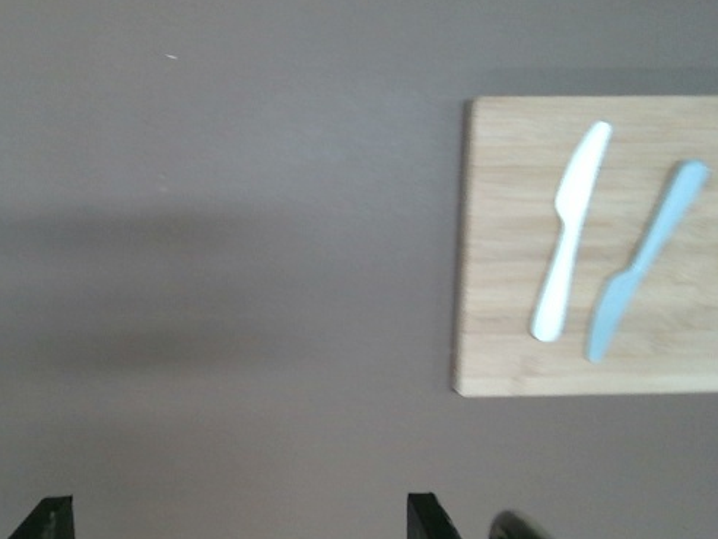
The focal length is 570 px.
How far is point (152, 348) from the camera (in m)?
0.460
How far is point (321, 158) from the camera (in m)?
0.436
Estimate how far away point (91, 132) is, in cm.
42.6
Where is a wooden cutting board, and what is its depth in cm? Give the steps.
Position in the image: (677, 339)
Edge pixels: (597, 97), (597, 393)
Apparent span = 393 − 97 = 296 px
Real span ≈ 23.7 cm
Depth = focal length × real span ÷ apparent span = 570 × 23.7 ÷ 296 = 45.6 cm
